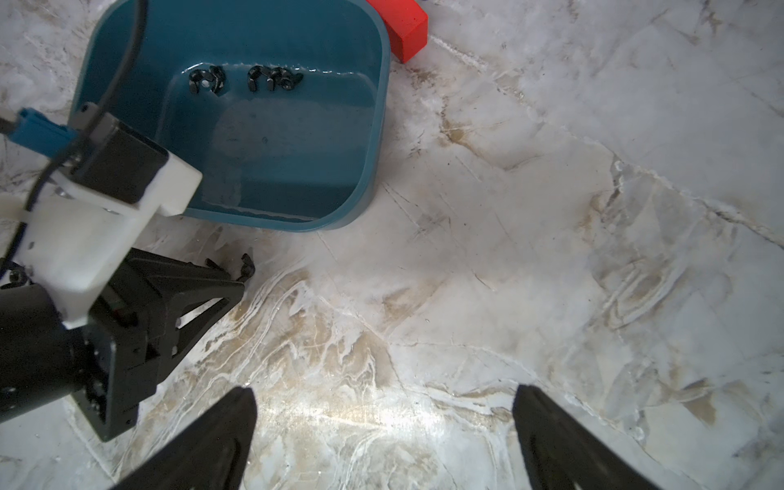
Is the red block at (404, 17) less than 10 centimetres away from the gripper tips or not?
Nope
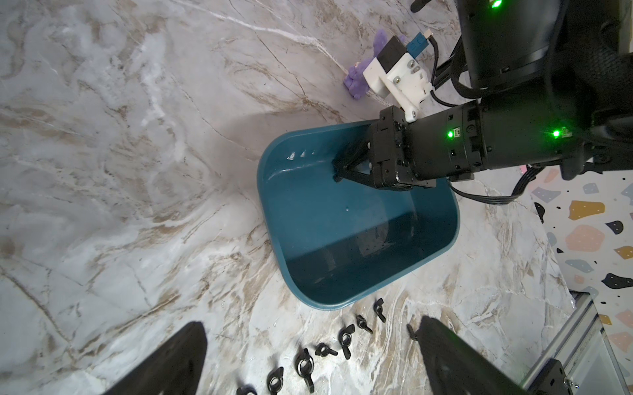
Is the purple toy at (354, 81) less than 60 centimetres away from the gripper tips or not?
Yep
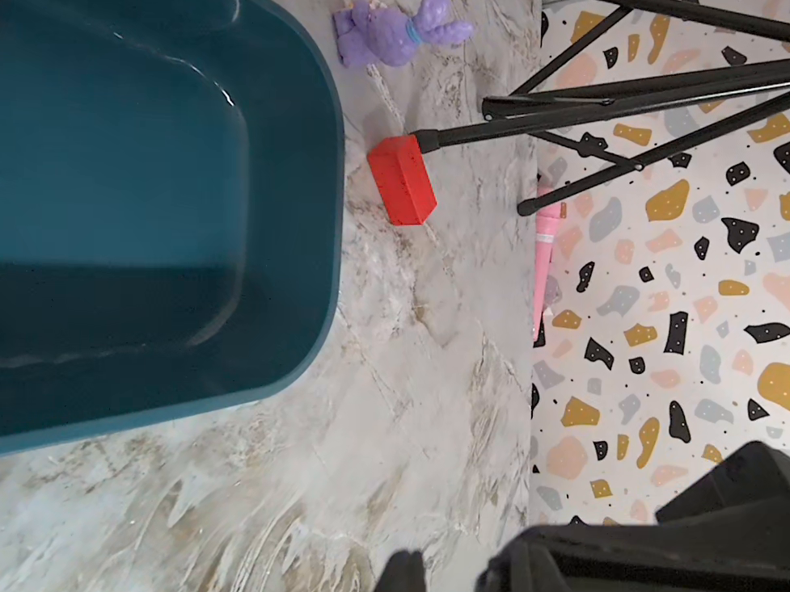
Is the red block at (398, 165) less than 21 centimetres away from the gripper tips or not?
Nope
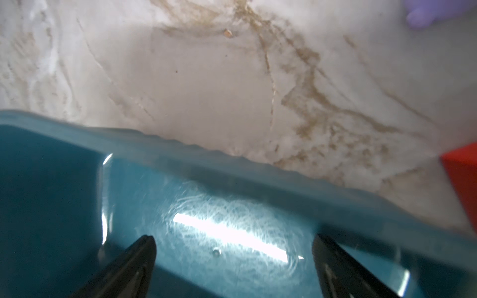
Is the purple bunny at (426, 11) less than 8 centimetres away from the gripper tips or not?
Nope
